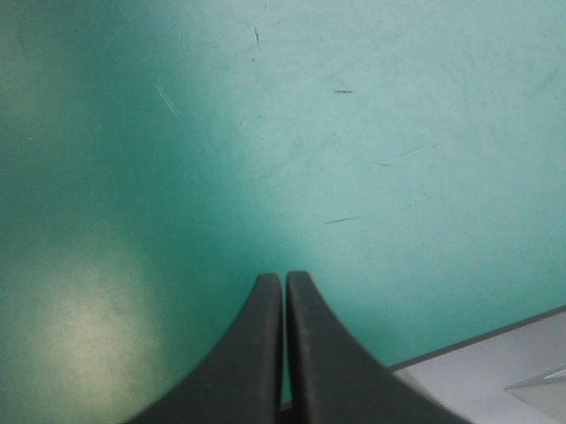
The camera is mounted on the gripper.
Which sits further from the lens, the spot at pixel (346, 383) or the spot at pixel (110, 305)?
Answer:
spot at pixel (110, 305)
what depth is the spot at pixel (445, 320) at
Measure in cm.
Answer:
19.8
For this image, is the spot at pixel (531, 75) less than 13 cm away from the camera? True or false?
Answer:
False.
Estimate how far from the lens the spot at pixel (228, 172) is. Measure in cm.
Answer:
20.6
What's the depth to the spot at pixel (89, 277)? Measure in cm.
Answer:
20.0
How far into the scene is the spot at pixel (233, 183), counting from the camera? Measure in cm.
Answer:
20.5
